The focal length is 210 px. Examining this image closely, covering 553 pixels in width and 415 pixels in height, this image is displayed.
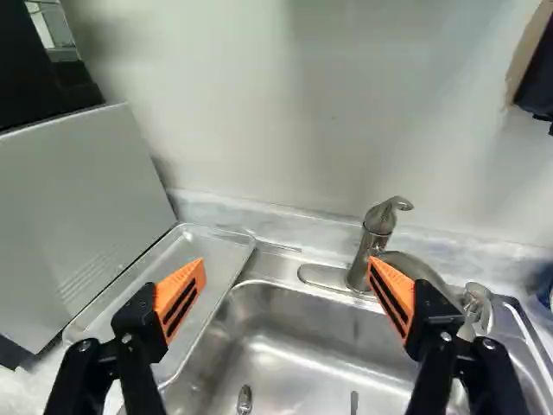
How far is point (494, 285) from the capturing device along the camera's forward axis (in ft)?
1.423

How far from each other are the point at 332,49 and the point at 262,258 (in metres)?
0.425

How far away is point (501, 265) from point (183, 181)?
755mm

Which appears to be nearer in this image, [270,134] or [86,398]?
[86,398]

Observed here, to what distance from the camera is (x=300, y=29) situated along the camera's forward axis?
30.7cm

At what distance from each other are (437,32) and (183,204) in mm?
606

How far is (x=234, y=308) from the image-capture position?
436 mm

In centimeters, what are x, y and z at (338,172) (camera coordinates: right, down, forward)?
(11.0, -8.9, 42.4)

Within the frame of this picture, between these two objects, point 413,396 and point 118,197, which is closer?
point 413,396

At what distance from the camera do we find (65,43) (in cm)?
31.1

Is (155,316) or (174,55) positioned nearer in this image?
(155,316)

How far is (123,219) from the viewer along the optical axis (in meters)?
0.416

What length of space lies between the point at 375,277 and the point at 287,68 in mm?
350

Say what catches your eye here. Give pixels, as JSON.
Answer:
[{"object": "faucet", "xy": [365, 252]}]

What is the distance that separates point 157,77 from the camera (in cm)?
40.6

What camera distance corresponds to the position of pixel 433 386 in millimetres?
83

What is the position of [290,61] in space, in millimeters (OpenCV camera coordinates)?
(10, -252, 334)

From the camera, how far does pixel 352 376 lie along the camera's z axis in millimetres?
470
